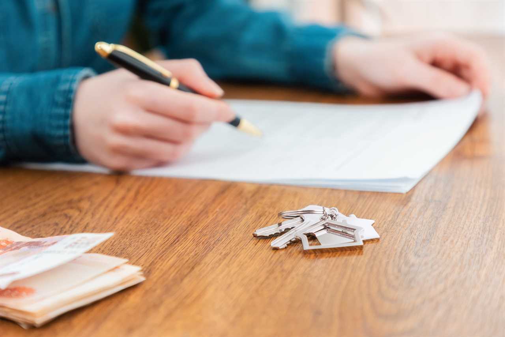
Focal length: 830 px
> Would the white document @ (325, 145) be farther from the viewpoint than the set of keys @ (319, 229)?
yes
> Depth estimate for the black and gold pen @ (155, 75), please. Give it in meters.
0.529 metres
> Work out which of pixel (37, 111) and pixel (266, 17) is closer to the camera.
pixel (37, 111)
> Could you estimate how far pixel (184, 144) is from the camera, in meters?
0.553 metres
